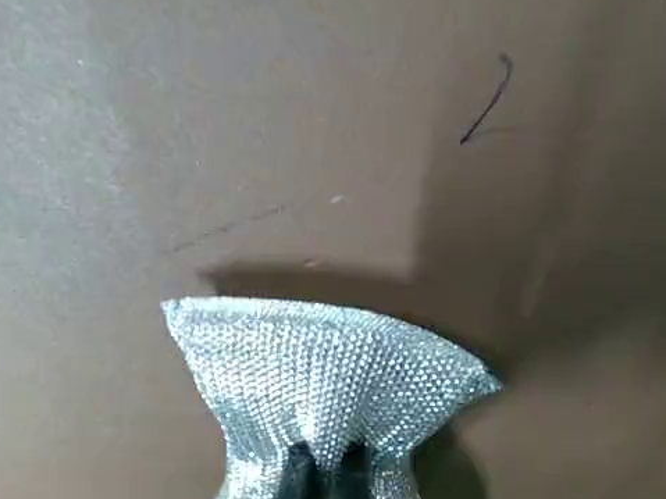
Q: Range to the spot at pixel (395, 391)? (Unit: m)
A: 0.140 m.
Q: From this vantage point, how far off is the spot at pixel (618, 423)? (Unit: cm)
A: 15.9 cm.
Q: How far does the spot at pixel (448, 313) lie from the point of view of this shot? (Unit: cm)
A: 14.7 cm.
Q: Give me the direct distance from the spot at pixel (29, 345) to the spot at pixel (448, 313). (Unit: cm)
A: 14.0 cm.
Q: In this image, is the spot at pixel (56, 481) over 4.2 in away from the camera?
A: Yes.
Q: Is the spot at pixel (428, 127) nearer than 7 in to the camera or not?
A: Yes.
